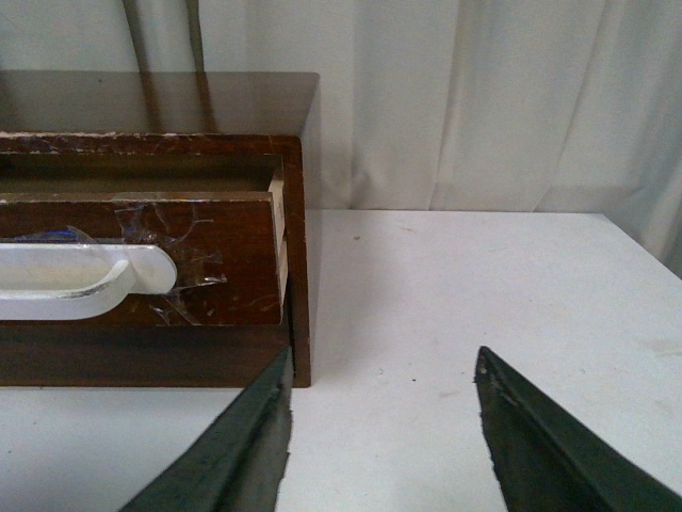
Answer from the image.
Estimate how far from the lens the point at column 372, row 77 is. 21.0 inches
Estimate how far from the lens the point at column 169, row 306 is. 9.3 inches
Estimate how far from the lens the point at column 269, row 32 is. 19.7 inches
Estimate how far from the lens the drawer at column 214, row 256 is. 8.7 inches
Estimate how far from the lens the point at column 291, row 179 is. 10.1 inches
